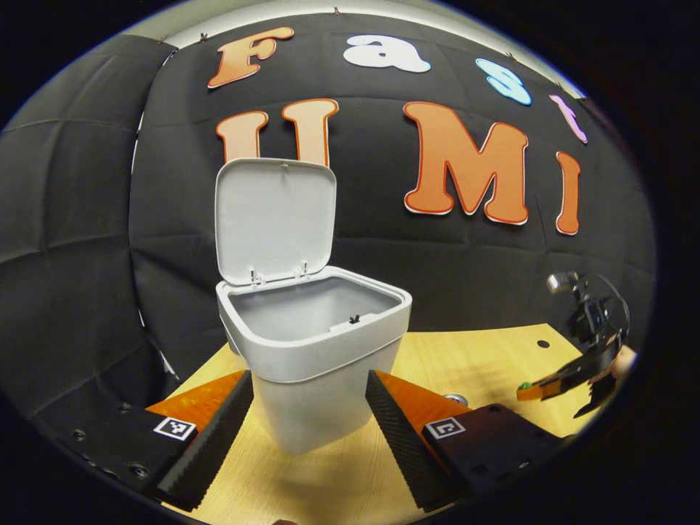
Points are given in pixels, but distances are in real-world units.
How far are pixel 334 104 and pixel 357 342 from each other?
56.0 cm

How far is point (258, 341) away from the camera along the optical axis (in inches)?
6.98

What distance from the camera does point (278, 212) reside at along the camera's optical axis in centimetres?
34.2

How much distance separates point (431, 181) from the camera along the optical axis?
494 millimetres

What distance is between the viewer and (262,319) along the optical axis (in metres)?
0.36

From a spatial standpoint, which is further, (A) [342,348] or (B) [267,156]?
(B) [267,156]

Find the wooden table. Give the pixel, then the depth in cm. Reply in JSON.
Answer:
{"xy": [483, 357], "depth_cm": 52.0}

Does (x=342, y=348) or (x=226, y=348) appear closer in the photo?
(x=342, y=348)

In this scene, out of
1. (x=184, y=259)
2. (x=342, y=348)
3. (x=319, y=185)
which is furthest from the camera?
(x=184, y=259)

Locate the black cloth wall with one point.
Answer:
(60, 240)

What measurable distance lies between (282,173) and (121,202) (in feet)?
1.86

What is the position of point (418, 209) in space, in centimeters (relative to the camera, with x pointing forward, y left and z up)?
(51.6, -16.6, 13.9)

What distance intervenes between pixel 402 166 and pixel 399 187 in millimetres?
58

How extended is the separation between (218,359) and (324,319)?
0.33 meters

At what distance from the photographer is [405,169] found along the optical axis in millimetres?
492

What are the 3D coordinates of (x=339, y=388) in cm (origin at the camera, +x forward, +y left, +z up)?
(23.2, 0.6, -16.5)

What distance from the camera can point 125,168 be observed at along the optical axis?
1.277 ft

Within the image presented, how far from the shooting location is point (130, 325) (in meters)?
0.43

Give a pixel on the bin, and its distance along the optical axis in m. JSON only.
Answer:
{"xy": [313, 350], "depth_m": 0.190}

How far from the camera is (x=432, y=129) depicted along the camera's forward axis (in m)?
0.45
